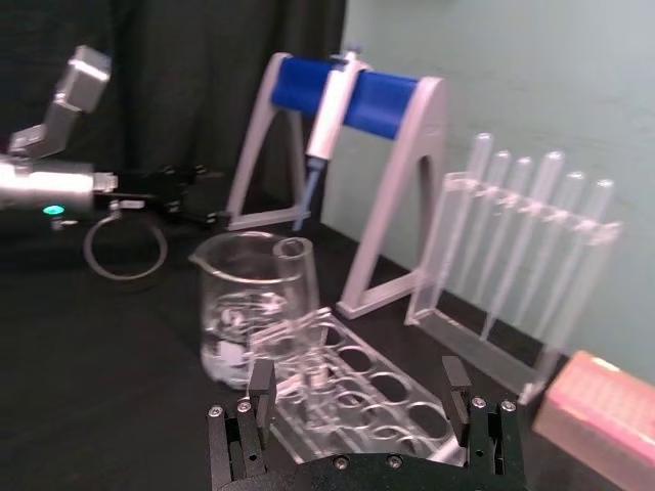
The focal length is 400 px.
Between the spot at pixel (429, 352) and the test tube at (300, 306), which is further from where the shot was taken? I think the spot at pixel (429, 352).
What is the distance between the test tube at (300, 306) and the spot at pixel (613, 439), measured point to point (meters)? It's about 0.274 meters.
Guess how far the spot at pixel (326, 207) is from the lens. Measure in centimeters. 116.5 centimeters or so.
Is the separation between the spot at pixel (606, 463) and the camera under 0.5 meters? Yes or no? yes
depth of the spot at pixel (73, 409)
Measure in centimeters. It's about 32.1 centimeters away.
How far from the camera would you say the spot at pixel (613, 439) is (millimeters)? 322 millimeters from the camera.
